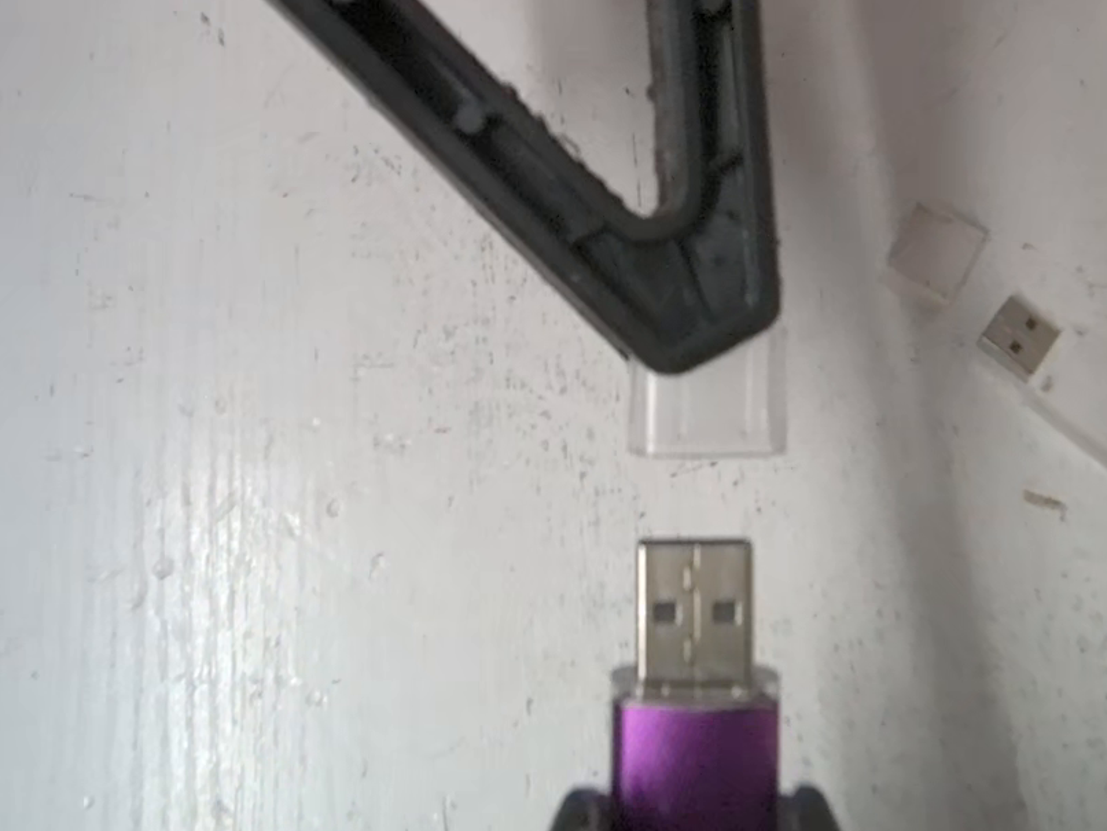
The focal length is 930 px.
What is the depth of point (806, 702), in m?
0.170
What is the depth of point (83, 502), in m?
0.178
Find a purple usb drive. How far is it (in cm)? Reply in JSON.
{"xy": [694, 692], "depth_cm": 9.4}
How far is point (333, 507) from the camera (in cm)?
17.9
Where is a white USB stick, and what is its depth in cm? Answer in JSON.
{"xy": [1088, 390], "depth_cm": 18.4}
